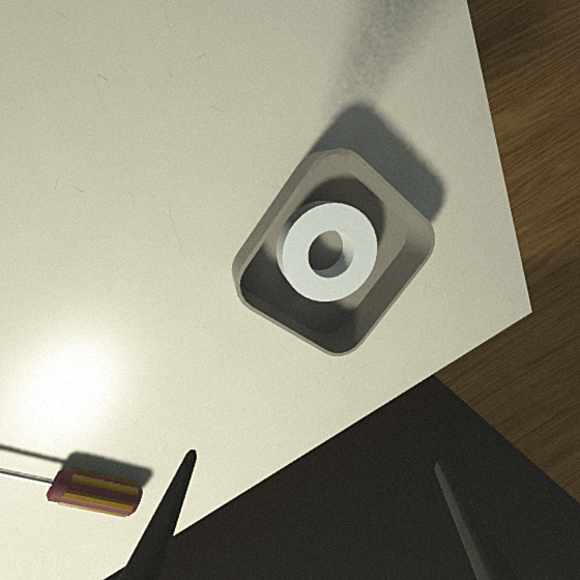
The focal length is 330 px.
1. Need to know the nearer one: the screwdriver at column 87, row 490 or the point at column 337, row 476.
the screwdriver at column 87, row 490
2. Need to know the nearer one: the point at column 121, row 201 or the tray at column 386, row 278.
the point at column 121, row 201
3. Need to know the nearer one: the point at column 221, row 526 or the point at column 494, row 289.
the point at column 494, row 289
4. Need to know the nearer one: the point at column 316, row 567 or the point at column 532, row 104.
the point at column 316, row 567
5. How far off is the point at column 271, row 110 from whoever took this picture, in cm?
about 19.9 cm
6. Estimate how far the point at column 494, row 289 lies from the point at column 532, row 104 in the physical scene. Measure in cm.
about 110.8 cm
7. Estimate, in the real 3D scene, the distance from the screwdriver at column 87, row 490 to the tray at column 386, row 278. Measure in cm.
about 26.5 cm
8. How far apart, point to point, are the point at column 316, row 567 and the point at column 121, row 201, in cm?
about 62.7 cm
